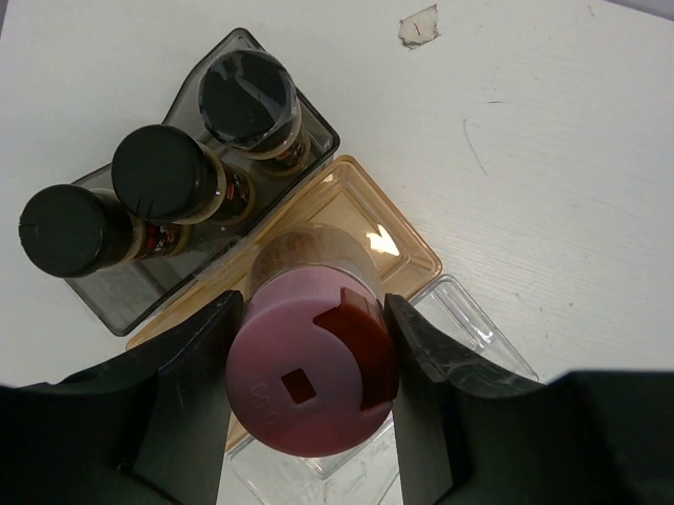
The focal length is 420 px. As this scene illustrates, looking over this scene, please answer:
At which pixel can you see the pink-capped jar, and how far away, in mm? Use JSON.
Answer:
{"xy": [312, 387], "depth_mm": 108}

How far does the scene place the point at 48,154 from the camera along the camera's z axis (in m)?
0.281

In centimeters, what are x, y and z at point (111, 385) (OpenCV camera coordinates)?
(-3.6, 2.1, 6.8)

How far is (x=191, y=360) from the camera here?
92 mm

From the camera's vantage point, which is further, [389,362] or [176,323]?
[176,323]

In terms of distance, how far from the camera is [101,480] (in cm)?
6.2

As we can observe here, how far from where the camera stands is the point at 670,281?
0.277 metres

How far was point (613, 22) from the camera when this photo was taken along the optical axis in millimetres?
266

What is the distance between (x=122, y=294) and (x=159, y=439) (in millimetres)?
197

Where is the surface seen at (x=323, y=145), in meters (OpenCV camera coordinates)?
(-0.003, -0.057, 0.214)

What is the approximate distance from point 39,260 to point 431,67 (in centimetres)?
24.9

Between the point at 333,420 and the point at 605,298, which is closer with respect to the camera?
the point at 333,420

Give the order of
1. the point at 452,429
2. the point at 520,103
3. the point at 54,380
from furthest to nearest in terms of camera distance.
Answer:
1. the point at 54,380
2. the point at 520,103
3. the point at 452,429

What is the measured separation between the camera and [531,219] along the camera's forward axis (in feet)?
0.906

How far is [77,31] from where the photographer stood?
0.900 ft

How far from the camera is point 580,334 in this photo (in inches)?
11.05

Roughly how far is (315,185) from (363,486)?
0.707 ft

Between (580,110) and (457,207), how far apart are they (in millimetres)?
103
